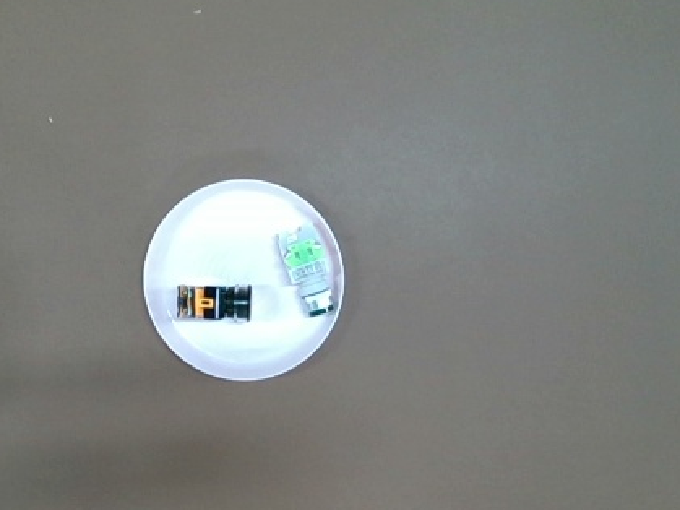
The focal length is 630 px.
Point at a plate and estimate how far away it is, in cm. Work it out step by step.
Location: (216, 241)
Edge pixels: (143, 279), (343, 279)
Span in pixels = 343 - 143 = 200 px
Physical span ≈ 18.4 cm
Distance from the camera = focal length · physical span / span in pixels = 630 · 18.4 / 200 = 58.0 cm
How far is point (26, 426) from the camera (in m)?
0.619
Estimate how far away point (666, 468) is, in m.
0.599
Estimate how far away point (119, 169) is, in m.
0.585
